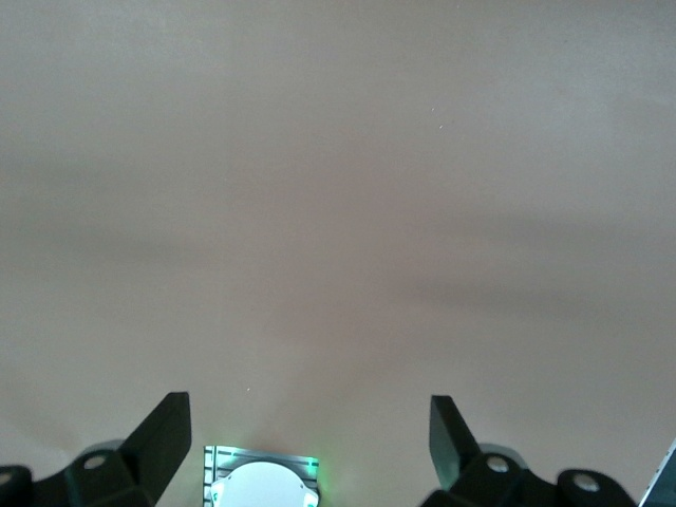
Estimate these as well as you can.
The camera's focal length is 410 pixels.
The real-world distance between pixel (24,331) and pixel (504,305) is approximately 72.3 cm.
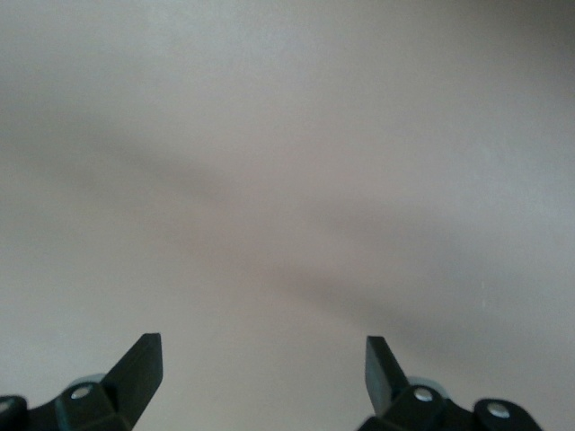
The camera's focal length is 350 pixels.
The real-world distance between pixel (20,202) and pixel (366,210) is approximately 41.1 cm.
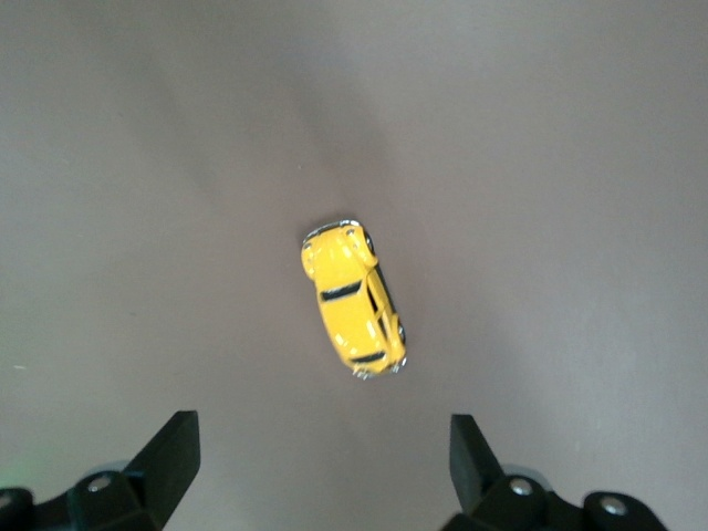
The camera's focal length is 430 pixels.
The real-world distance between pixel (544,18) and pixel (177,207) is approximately 26.6 cm.
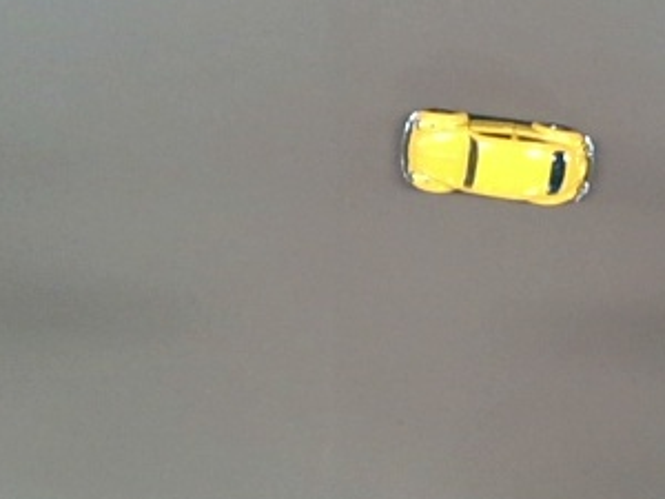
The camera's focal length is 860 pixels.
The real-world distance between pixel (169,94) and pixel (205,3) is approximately 5.8 cm.
